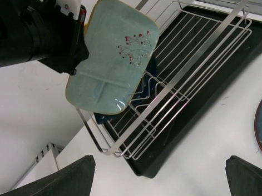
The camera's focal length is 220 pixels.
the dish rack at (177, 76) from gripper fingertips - 10.2 inches
